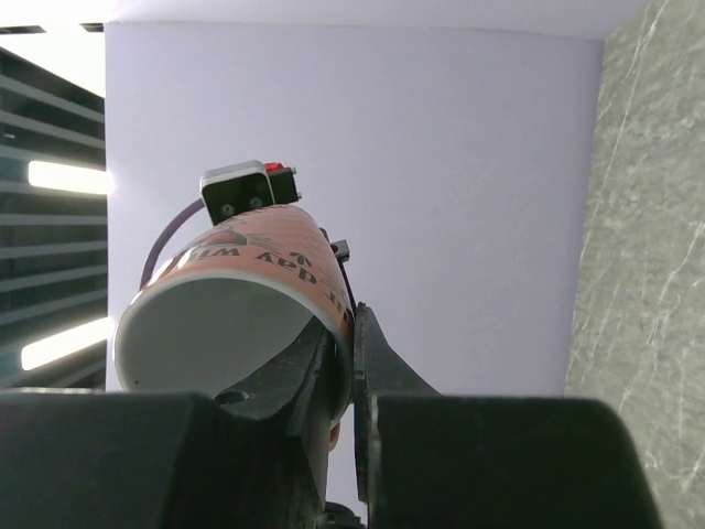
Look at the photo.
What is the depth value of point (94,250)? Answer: 283.6 cm.
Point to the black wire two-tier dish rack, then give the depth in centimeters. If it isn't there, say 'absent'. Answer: absent
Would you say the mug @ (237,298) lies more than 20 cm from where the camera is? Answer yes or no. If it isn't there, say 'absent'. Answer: no
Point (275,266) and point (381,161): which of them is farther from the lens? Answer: I think point (381,161).
